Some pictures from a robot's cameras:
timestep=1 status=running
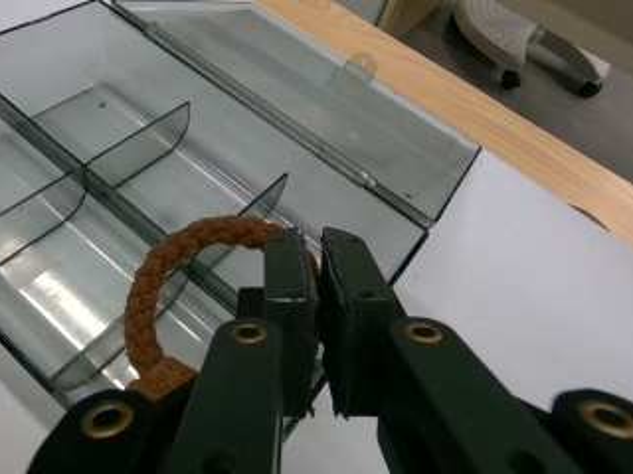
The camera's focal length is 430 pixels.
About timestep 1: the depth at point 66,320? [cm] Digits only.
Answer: 14.9
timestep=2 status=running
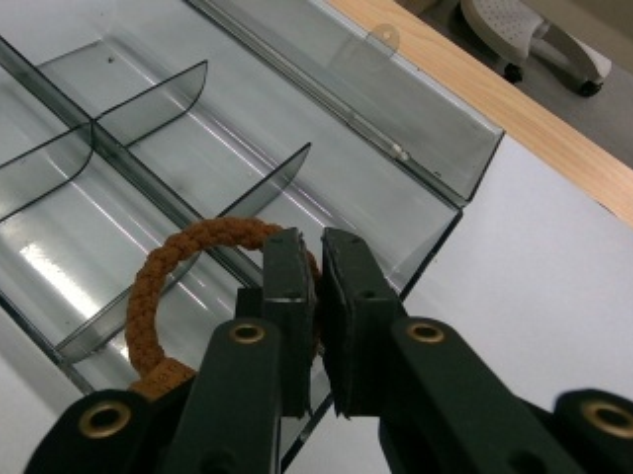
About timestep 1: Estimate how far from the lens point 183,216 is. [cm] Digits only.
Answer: 18.6
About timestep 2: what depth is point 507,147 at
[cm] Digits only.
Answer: 26.1
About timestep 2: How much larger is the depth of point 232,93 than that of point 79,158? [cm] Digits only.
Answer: 4.4
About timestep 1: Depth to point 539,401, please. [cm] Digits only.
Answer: 19.0
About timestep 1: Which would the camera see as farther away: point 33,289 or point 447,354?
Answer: point 33,289
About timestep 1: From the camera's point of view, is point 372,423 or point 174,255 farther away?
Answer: point 372,423
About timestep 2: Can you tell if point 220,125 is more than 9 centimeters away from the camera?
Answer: yes
